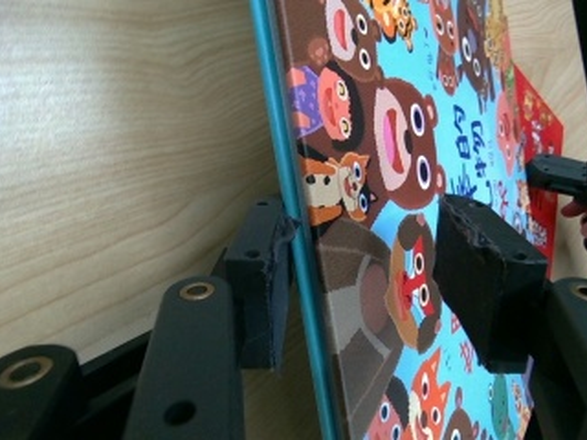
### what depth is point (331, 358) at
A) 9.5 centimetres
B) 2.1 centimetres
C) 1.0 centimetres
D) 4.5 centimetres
A) 9.5 centimetres

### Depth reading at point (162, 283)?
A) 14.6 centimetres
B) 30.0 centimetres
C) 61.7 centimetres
A) 14.6 centimetres

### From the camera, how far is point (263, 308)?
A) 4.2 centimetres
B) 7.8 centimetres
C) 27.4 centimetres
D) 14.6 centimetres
B) 7.8 centimetres

